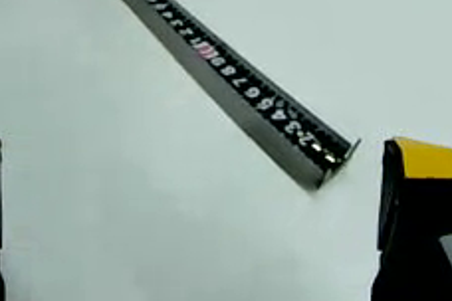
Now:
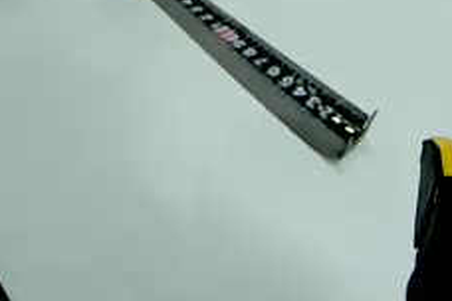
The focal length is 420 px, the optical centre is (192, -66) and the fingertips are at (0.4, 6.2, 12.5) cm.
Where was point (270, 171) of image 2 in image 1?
[242, 197]
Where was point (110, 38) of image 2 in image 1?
[86, 49]
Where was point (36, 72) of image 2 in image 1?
[11, 81]
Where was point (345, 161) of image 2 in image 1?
[324, 190]
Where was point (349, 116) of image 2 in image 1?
[329, 143]
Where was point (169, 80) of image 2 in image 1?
[143, 96]
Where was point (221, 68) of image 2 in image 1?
[198, 86]
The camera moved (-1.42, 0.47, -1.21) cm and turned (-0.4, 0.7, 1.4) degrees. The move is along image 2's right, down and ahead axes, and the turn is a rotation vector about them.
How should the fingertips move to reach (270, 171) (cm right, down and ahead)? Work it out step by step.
Same point in image 1: (242, 197)
Lens distortion: too large to triangulate
Depth by eye ≈ 18.1 cm
Right of the camera ≈ 3.8 cm
Down from the camera ≈ 11.7 cm
Offset = (right, down, depth) - fingertips = (3.8, 11.7, 18.1) - (0.4, 6.2, 12.5) = (3.4, 5.5, 5.6) cm
Between the fingers? no
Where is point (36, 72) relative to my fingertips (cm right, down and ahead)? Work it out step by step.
Same point in image 1: (11, 81)
Lens distortion: too large to triangulate
Depth by eye ≈ 24.3 cm
Right of the camera ≈ -9.9 cm
Down from the camera ≈ 8.7 cm
Offset = (right, down, depth) - fingertips = (-9.9, 8.7, 24.3) - (0.4, 6.2, 12.5) = (-10.3, 2.5, 11.8) cm
Between the fingers? no
